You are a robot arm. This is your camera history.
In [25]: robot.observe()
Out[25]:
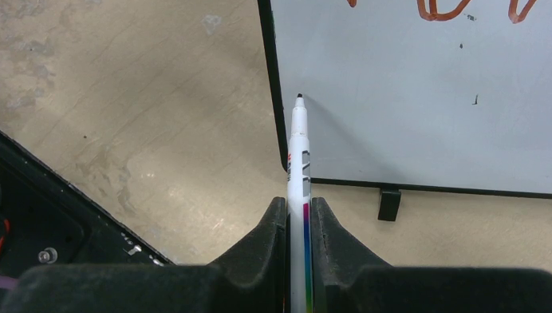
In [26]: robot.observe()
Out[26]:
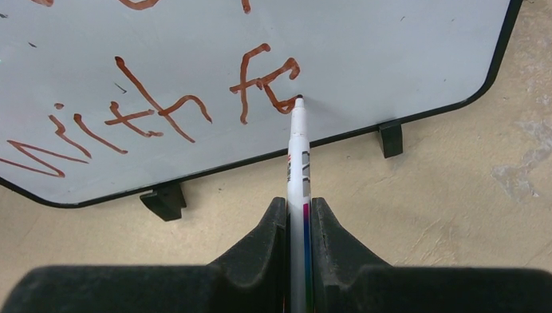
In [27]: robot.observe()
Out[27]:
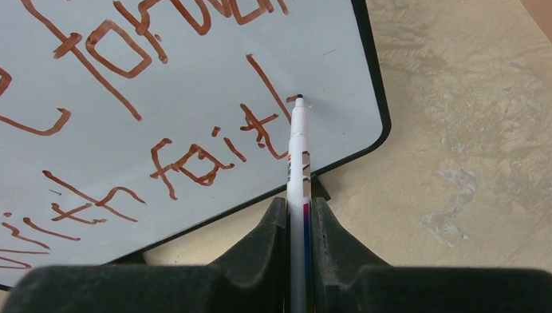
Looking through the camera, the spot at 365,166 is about 0.26 meters away.
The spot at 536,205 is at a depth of 0.24 meters.
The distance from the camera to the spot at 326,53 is 0.17 meters.
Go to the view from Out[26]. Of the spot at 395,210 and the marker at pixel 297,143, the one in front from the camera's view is the marker at pixel 297,143.
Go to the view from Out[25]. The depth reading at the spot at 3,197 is 0.30 meters.
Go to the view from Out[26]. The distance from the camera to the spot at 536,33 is 0.23 meters.
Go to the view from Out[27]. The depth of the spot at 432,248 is 0.25 meters.
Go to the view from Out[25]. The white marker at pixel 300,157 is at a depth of 0.15 meters.
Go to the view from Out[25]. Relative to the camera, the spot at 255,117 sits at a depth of 0.28 meters.
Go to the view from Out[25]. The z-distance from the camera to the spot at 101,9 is 0.31 meters.
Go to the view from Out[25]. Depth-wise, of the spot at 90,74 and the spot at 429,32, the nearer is the spot at 429,32.
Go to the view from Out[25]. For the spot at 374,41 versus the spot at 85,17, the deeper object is the spot at 85,17.
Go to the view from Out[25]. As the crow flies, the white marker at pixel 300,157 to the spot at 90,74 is 0.24 meters.
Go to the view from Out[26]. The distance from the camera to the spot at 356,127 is 0.22 meters.
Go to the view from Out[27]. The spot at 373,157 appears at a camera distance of 0.26 meters.
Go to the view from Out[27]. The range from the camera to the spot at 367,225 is 0.26 meters.
